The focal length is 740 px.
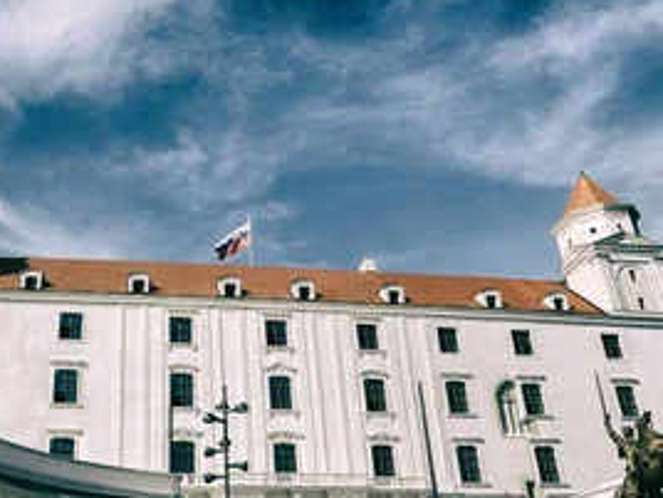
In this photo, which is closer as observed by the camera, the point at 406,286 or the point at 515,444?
the point at 515,444

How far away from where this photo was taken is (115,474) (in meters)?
24.2

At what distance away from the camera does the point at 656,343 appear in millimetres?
44715

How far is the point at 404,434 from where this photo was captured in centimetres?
3880

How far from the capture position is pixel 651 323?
149ft

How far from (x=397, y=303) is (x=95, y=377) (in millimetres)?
17612

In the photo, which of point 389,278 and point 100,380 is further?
point 389,278

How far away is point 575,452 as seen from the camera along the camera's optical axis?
39.9 metres

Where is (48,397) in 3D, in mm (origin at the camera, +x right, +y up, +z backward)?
(-14009, -7442, -35854)

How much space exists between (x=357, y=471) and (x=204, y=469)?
7710 mm

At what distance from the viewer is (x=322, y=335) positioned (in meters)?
41.1

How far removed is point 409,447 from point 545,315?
1221 centimetres

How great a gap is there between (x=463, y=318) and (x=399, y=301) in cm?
390

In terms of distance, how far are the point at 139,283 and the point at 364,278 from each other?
14196 millimetres

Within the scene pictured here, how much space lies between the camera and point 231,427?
3611 cm

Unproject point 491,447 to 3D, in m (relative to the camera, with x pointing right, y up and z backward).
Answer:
(8.53, -10.73, -39.20)

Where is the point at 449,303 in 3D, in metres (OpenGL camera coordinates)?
(7.19, -3.50, -45.38)

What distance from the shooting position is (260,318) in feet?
134

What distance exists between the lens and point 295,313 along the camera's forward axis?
41476 millimetres

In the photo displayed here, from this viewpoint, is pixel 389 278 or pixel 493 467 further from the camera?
pixel 389 278

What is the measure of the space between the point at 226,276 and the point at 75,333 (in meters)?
10.0
